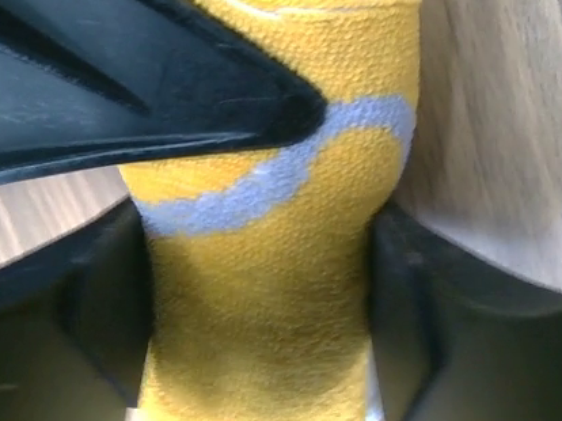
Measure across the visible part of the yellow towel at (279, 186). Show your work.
Real size: about 5.7 cm
Endpoints: (131, 188), (393, 186)
Size in the image = sqrt((393 - 131)^2 + (188 - 186)^2) = 262 px
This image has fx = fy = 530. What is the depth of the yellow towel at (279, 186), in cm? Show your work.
Distance = focal length * real size / size in the image = 530 * 5.7 / 262 = 11.5 cm
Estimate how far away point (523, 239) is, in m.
0.138
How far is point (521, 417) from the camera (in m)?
0.054
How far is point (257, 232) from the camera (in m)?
0.111
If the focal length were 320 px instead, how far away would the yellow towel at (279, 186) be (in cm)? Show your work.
Distance = focal length * real size / size in the image = 320 * 5.7 / 262 = 7.0 cm
